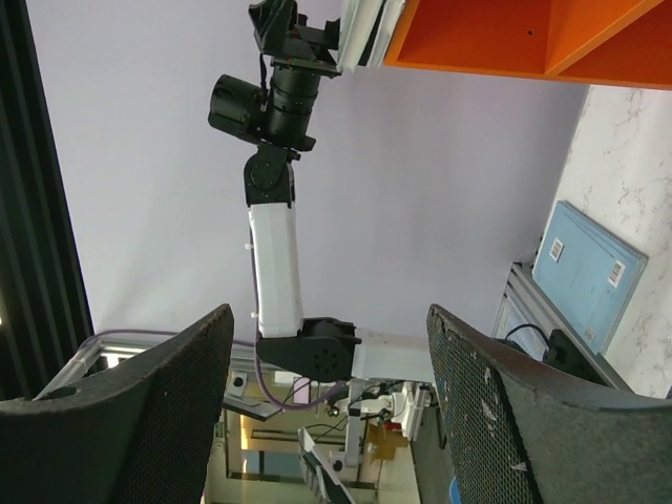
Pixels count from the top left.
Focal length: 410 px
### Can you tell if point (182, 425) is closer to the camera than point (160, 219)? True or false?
true

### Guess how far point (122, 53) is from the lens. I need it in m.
Roughly 0.693 m from the viewpoint.

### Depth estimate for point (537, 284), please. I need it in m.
Close to 0.771 m.

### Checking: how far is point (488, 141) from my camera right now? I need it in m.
0.742 m, roughly.

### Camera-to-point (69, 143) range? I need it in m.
I'd say 0.763 m.

